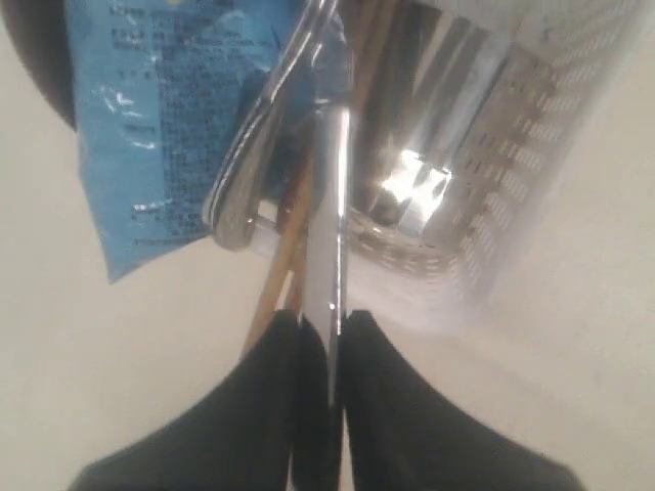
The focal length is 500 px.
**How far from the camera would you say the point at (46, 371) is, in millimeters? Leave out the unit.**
325

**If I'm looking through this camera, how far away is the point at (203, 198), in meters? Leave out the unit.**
0.168

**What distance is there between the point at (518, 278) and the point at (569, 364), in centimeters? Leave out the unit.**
4.7

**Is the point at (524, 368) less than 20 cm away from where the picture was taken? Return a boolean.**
False

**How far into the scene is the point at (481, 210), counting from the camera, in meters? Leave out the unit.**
0.238

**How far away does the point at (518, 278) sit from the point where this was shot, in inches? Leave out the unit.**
9.4

